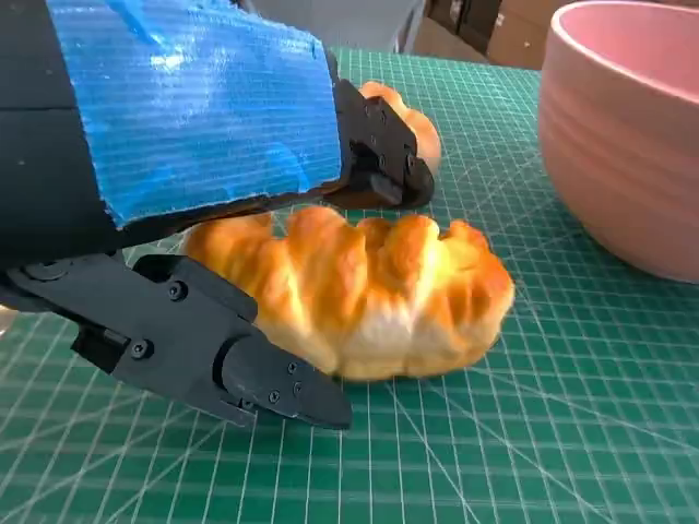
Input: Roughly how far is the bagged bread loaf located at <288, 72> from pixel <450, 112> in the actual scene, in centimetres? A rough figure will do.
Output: Not in this picture.
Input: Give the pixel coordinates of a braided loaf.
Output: <360, 286>
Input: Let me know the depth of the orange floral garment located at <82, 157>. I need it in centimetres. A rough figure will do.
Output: Orange floral garment not found.
